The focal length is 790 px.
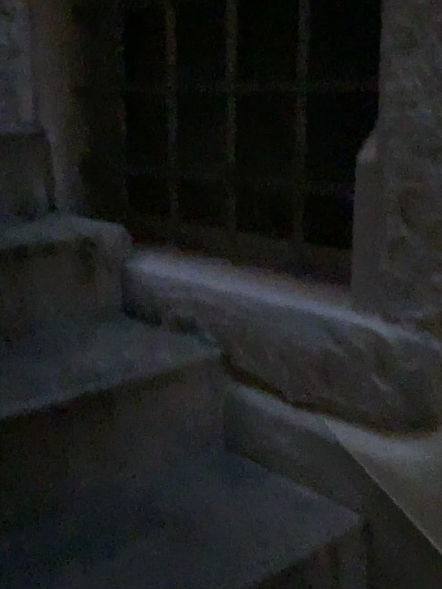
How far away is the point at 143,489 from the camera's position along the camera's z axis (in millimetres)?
1224

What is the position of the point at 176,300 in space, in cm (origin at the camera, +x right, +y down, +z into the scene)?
(-8, 1, 144)

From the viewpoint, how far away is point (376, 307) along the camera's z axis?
1.13m

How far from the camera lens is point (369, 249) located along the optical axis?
1.12m

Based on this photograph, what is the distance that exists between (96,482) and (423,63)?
774mm

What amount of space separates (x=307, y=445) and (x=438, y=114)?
55 cm

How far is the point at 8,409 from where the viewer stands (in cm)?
111

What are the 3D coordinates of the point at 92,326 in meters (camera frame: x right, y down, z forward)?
(-0.23, 0.06, 1.43)

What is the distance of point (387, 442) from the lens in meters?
1.12

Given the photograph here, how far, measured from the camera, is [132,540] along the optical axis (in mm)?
1086

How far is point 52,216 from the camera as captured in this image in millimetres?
1551

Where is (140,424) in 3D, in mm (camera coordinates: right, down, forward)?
(-131, 209, 1267)

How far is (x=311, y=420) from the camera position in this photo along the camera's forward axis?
1231mm

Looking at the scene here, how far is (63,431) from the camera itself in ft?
3.86

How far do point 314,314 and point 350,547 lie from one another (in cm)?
35
